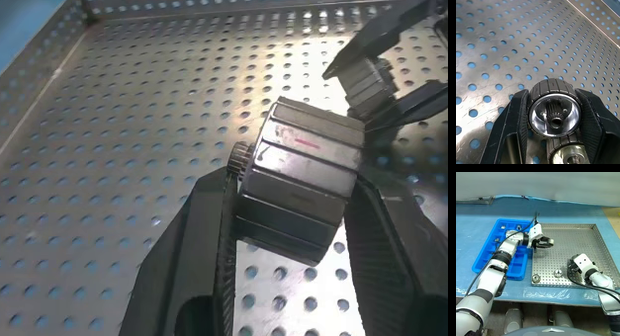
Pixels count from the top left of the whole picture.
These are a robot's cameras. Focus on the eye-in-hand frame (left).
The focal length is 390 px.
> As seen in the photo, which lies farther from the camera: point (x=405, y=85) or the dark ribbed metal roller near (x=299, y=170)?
point (x=405, y=85)
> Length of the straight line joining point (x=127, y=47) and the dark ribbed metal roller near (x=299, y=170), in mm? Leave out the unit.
318
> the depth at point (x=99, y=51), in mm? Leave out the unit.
366
